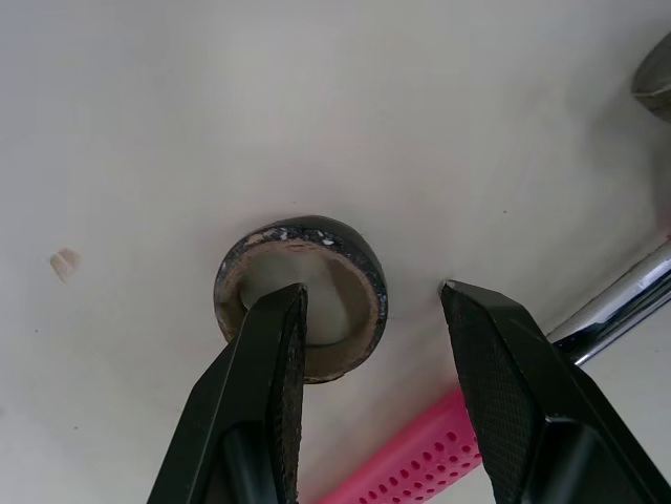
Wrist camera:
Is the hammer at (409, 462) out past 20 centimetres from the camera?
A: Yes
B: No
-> B
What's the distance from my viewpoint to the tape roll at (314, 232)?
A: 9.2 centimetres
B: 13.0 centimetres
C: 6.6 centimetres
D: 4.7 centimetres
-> A
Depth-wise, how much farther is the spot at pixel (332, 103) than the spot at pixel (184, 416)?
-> 2.5 centimetres
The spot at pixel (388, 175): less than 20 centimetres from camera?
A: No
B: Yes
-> B
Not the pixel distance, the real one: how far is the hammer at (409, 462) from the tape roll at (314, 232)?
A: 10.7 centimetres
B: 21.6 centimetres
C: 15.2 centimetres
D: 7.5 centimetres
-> D
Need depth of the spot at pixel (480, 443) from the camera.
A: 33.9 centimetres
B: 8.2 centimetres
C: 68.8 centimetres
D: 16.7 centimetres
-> B
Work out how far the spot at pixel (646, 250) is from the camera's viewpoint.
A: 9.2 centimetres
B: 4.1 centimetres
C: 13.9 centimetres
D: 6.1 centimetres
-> A
